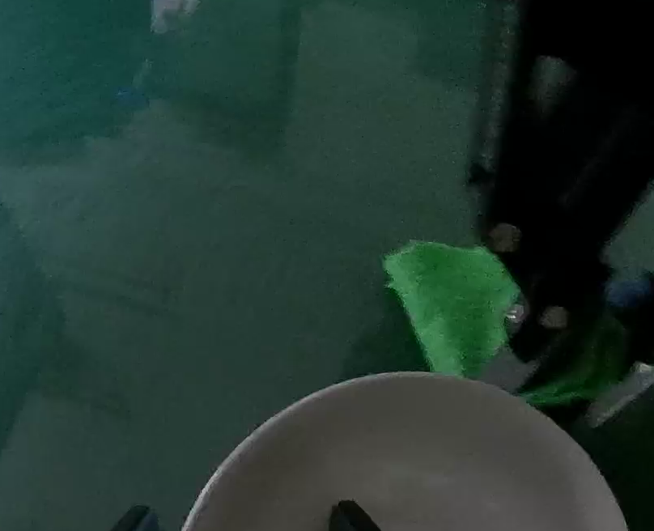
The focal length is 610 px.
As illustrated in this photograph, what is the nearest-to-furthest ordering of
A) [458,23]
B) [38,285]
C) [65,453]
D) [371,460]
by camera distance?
[371,460] < [65,453] < [38,285] < [458,23]

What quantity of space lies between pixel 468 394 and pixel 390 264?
0.242 ft

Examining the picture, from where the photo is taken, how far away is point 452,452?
14.7cm

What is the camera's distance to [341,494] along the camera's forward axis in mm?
140

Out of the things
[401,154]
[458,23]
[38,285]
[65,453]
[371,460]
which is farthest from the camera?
[458,23]

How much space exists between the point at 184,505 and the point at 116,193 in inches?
4.91

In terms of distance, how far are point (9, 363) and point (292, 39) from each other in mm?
212

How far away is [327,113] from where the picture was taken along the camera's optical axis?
267 millimetres

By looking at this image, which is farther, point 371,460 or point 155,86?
point 155,86

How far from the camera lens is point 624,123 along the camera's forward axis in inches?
3.72

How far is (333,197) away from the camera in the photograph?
23.8 centimetres

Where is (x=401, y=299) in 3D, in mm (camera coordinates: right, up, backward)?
(25, -11, -202)

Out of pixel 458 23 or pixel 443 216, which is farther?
pixel 458 23

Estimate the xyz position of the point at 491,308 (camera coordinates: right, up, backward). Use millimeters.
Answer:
(55, -13, -196)

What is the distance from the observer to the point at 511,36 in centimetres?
8.9

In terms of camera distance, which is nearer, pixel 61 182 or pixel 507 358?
pixel 507 358

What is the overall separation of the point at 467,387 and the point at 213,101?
180mm

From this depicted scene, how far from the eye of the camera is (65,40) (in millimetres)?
281

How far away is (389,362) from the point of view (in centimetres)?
20.0

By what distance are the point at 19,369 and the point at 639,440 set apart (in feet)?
0.734

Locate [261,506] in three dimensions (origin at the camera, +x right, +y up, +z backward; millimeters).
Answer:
(-14, -54, -126)

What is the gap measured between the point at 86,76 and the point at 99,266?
4.59 inches

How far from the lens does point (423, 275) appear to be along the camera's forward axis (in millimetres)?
201
